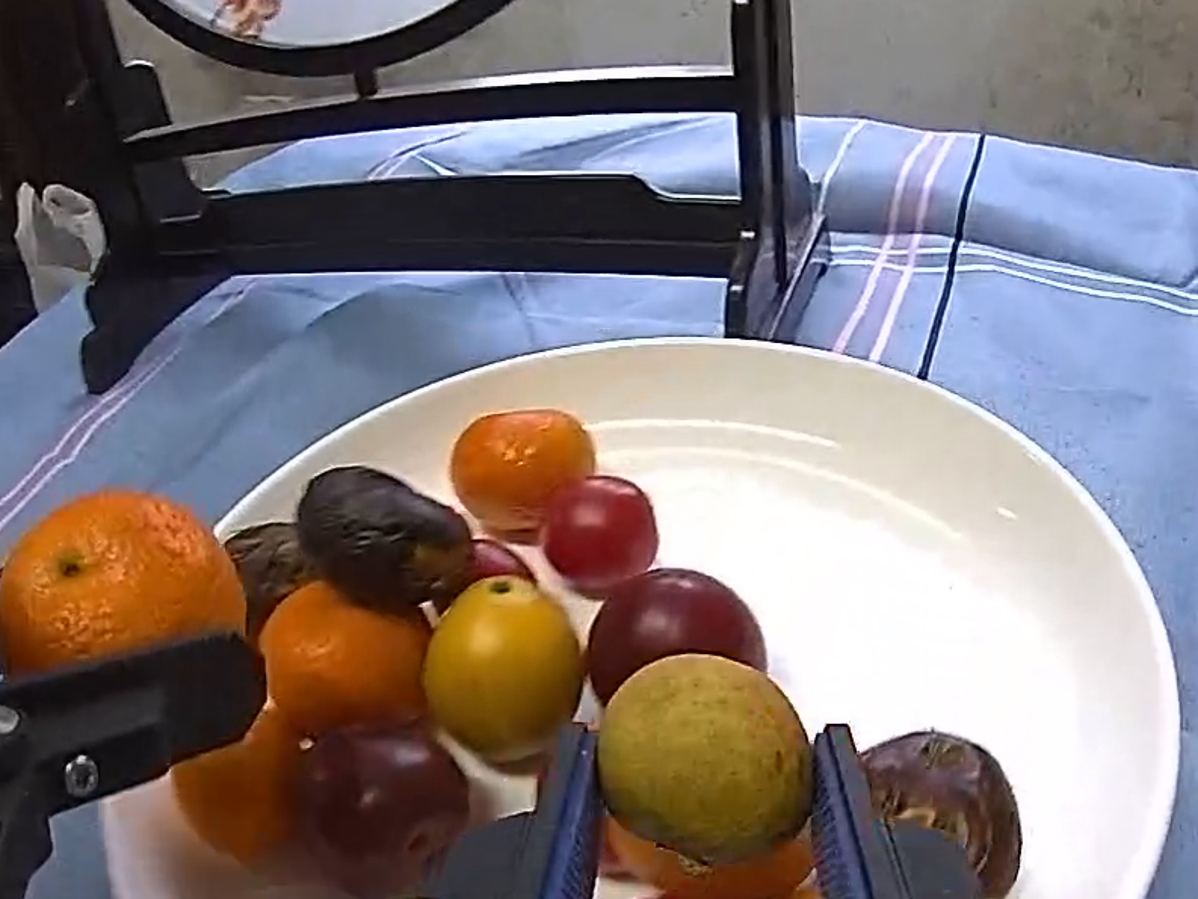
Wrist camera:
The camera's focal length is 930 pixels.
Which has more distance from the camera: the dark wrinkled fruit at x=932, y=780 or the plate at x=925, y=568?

the plate

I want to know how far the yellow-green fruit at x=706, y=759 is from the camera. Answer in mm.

approximately 109 mm

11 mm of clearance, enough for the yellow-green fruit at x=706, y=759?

no

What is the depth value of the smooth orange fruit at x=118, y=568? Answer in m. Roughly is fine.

approximately 0.12 m

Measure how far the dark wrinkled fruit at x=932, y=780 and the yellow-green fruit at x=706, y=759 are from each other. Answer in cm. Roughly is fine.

approximately 8 cm

